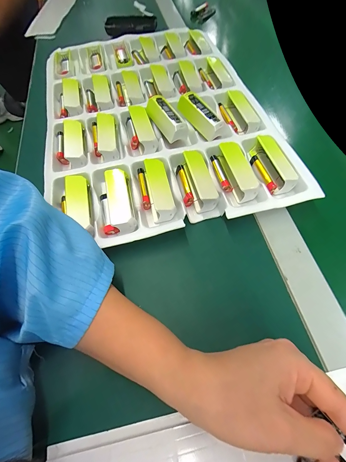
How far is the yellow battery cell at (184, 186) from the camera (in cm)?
29.1
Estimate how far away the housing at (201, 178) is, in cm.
28.3
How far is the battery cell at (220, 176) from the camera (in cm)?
30.0
